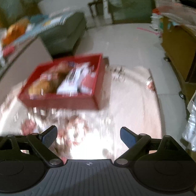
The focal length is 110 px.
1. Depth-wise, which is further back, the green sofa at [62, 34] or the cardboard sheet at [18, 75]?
the green sofa
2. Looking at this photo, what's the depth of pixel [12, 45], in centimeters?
roughly 60.6 centimeters
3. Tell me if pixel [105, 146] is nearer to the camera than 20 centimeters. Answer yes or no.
no
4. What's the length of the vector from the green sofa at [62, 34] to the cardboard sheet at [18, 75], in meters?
roughly 0.498 meters
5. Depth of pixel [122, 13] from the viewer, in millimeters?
roughly 1387 millimeters
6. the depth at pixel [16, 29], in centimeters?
roughly 80.6 centimeters
